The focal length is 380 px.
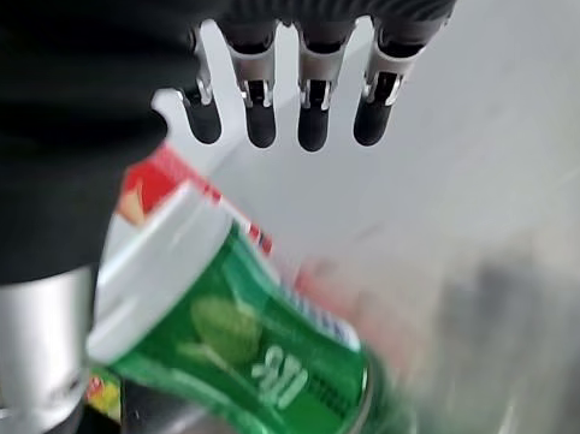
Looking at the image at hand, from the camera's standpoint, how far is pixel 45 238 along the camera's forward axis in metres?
0.06

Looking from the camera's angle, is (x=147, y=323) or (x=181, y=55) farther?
(x=147, y=323)

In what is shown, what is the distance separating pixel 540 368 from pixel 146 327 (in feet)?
0.84

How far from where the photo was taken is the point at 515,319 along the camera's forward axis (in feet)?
0.94

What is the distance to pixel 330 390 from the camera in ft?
0.60

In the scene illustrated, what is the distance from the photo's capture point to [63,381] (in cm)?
9.4

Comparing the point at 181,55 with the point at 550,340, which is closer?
the point at 181,55

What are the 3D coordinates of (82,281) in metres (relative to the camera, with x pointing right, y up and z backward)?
(-0.042, -0.013, -0.076)

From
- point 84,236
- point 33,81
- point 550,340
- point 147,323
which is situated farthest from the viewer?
point 550,340

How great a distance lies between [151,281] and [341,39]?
13.2 cm

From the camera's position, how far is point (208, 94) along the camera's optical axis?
16.6 centimetres

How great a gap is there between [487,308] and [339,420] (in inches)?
6.95

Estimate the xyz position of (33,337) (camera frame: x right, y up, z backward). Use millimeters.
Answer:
(-51, -24, -75)

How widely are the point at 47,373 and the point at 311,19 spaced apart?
0.10m

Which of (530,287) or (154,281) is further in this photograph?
(530,287)

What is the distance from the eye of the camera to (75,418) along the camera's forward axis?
10.5 cm

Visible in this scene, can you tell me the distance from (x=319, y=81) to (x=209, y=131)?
0.06m

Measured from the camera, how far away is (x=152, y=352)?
17.1 centimetres

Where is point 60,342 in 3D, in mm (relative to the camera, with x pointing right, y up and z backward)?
(-48, -26, -79)

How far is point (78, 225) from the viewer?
6.7 centimetres

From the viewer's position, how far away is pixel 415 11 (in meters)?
0.09

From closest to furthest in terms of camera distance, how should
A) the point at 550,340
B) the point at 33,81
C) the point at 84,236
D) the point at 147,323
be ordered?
1. the point at 33,81
2. the point at 84,236
3. the point at 147,323
4. the point at 550,340
